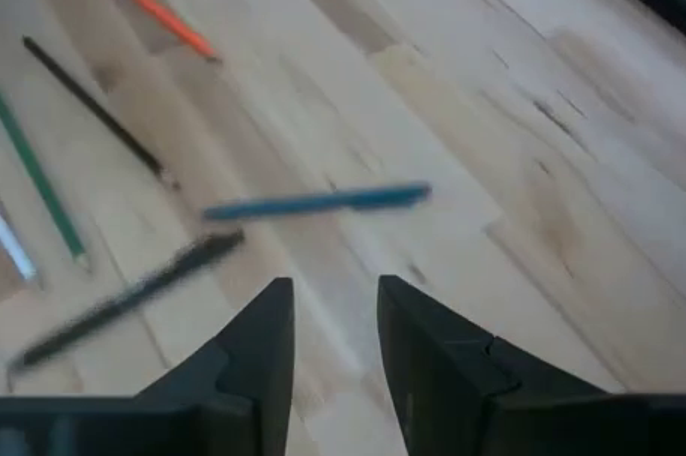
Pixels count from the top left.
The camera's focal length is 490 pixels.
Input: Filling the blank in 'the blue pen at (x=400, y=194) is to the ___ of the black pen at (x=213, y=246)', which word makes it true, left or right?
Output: right
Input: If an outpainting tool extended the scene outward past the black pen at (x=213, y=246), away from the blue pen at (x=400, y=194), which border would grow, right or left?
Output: left
